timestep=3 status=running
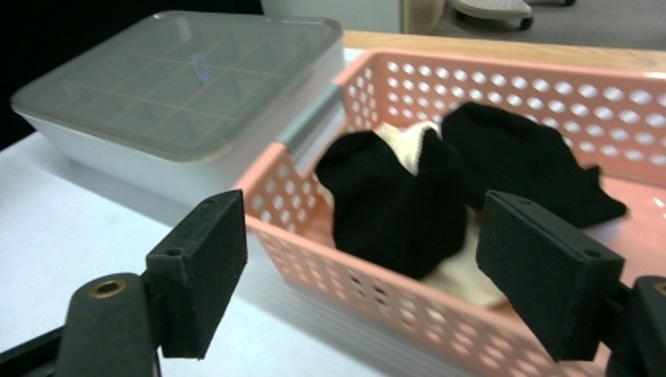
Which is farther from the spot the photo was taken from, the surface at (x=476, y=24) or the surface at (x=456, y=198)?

surface at (x=476, y=24)

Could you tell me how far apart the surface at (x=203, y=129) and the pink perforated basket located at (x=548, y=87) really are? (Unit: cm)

28.6

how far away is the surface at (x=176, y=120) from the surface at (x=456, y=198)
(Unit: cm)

26.7

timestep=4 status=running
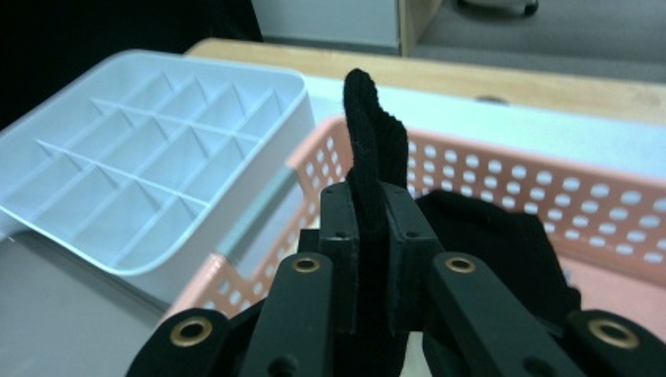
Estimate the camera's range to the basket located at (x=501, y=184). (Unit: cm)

23.8

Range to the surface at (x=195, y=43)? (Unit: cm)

137.4

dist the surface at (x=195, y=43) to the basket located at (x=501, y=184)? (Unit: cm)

144.4

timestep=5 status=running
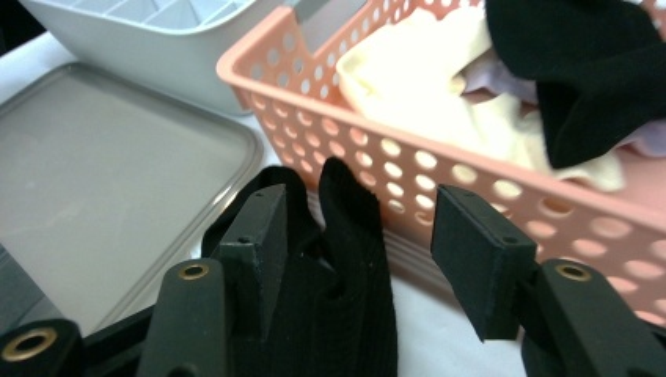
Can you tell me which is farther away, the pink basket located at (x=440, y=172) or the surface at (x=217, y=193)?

surface at (x=217, y=193)

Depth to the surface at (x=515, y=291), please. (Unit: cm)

7.2

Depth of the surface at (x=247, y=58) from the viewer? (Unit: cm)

17.8

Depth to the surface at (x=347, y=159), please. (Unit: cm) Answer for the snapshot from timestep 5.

16.4

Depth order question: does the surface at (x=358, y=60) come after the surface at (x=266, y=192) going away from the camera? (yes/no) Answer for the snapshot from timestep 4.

yes

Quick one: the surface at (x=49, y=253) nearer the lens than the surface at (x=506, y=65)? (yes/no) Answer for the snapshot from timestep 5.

no

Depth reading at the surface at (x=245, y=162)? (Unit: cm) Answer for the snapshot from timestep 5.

24.1

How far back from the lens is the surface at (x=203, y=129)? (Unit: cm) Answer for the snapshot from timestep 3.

31.0

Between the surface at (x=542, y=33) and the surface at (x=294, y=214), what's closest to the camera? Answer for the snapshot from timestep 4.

surface at (x=294, y=214)

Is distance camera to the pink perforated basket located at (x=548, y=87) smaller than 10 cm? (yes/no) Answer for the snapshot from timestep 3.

no

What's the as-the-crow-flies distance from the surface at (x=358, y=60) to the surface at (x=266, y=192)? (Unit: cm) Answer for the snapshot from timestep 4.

35.1

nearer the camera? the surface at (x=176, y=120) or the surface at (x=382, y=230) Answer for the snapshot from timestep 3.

surface at (x=382, y=230)

